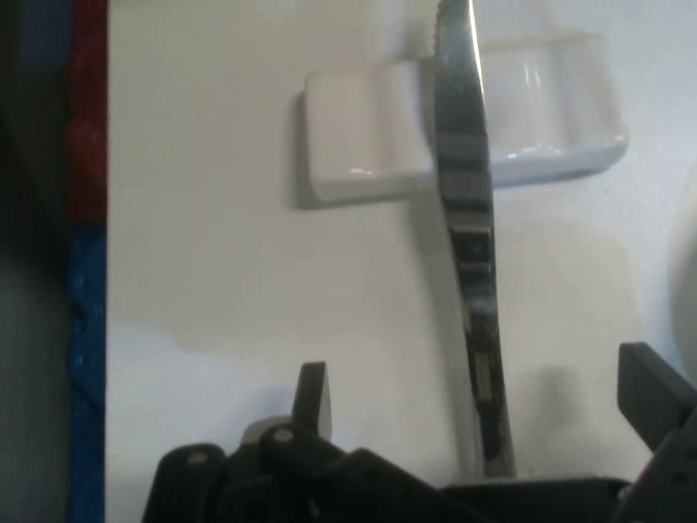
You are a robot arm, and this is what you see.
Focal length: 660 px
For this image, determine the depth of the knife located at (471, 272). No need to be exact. 22 cm
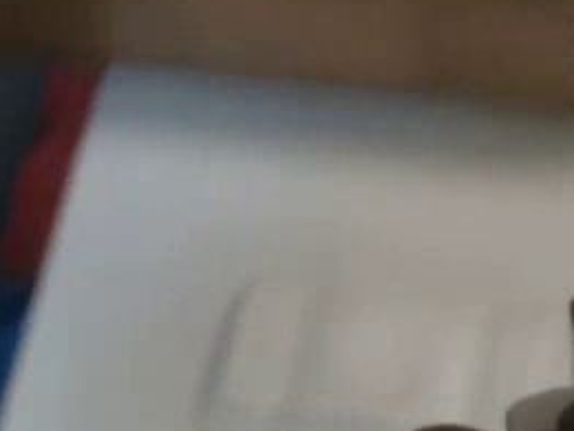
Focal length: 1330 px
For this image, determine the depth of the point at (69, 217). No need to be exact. 48 cm
